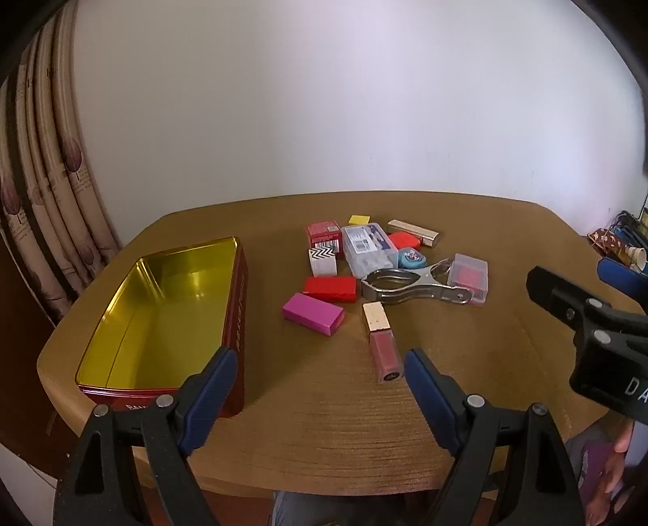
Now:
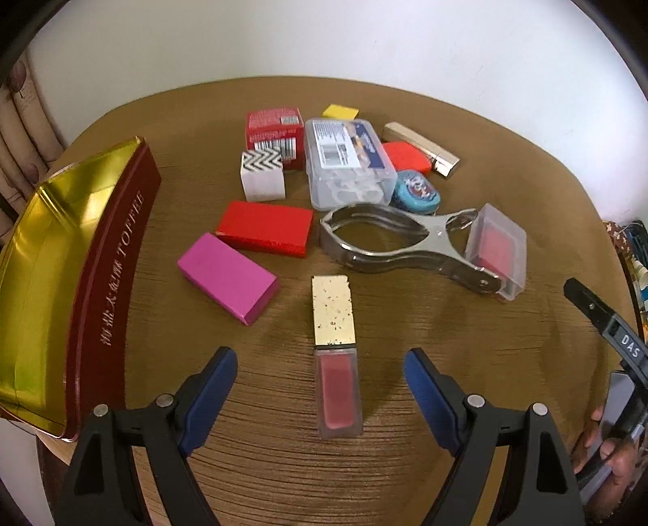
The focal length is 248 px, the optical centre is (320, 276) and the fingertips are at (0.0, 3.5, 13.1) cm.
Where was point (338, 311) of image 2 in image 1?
[379, 316]
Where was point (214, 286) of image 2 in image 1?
[307, 315]
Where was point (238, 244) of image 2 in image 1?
[316, 296]
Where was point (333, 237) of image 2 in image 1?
[369, 286]
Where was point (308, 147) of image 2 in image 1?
[345, 243]
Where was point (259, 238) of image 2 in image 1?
[328, 292]
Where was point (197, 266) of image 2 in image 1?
[295, 307]
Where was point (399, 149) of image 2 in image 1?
[398, 236]
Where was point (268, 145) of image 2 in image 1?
[323, 244]
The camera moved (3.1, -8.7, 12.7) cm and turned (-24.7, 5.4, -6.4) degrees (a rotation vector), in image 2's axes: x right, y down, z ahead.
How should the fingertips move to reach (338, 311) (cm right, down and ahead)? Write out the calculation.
Match in image 1: (379, 316)
Lens distortion: small
Without the rotation = (379, 316) rotated by (24.7, -5.4, 6.4) degrees = (357, 213)
Shift in y = 213 − 311 = -98 px
Pixels from centre = 213 − 276 = -63 px
Depth = (focal length × move down − pixels from centre × move ahead) / shift = (248 × (-8.7) − (-63) × 12.7) / (-98) = (-2157.6 − (-800.1)) / (-98) = -1357.5 / (-98) = 13.9 cm
Right of the camera = (x − centre x) × depth / focal length = (338 − 320) × 13.9 / 248 = 1.0 cm
Down from the camera = (y − centre y) × depth / focal length = (311 − 276) × 13.9 / 248 = 2.0 cm
From the fingertips = (right, down, depth) − fingertips = (1.0, 2.0, 13.9) − (0.0, 3.5, 13.1) = (1.0, -1.5, 0.8) cm
Between the fingers? maybe
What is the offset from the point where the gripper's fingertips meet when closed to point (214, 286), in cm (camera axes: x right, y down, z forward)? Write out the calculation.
Match in image 1: (307, 315)
Lens distortion: small
Without the rotation = (307, 315) rotated by (24.7, -5.4, 6.4) degrees = (284, 203)
Shift in y = 203 − 286 = -83 px
Pixels from centre = 203 − 276 = -73 px
Depth = (focal length × move down − pixels from centre × move ahead) / shift = (248 × (-8.7) − (-73) × 12.7) / (-83) = (-2157.6 − (-927.1)) / (-83) = -1230.5 / (-83) = 14.8 cm
Right of the camera ≈ -6.8 cm
Down from the camera ≈ 0.7 cm
From the fingertips = (right, down, depth) − fingertips = (-6.8, 0.7, 14.8) − (0.0, 3.5, 13.1) = (-6.8, -2.8, 1.7) cm
Between the fingers? no
